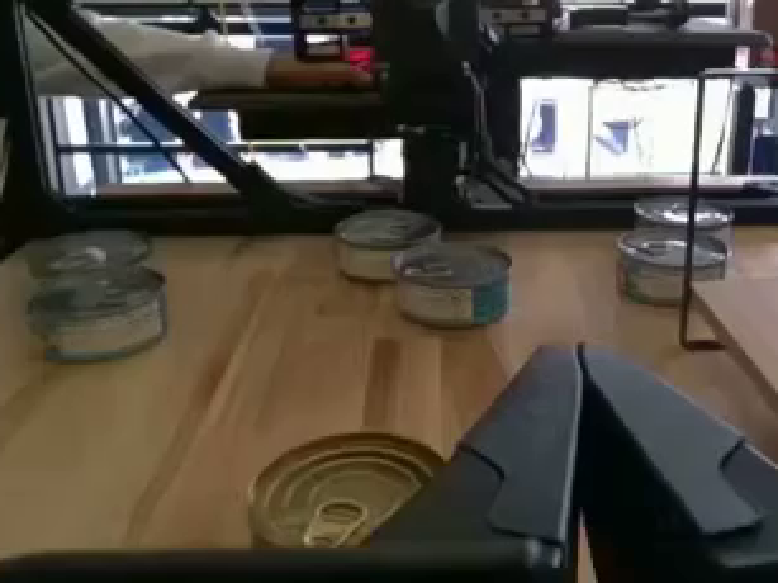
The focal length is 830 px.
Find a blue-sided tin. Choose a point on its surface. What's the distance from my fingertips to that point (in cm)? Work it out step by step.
Where the fingertips would meet: pixel (588, 377), depth: about 10.9 cm
Blue-sided tin: pixel (454, 285), depth: about 57.1 cm
Ahead = object depth - fingertip depth = 57.1 - 10.9 = 46.2 cm
Right of the fingertips: about -4.7 cm
Down from the fingertips: about 1.5 cm
Distance = sqrt(ahead^2 + right^2 + down^2) = sqrt(46.2^2 + (-4.7)^2 + 1.5^2) = 46.5 cm
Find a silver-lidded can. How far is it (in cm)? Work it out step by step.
Position in the image: (376, 234)
Edge pixels: (338, 245), (424, 245)
Span in the image = 424 - 338 = 86 px
Actual span: about 6.9 cm
Distance from the camera = focal length * actual span / span in the image = 830 * 6.9 / 86 = 66.6 cm
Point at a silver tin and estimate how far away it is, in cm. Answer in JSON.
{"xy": [100, 307], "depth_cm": 52.1}
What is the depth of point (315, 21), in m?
0.565
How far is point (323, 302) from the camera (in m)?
0.612
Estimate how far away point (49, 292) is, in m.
0.532
